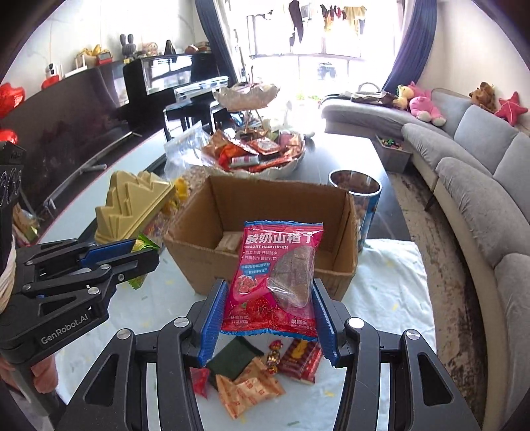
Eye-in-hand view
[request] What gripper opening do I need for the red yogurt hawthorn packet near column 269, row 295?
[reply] 4 cm
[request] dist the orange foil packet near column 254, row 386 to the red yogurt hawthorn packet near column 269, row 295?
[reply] 19 cm
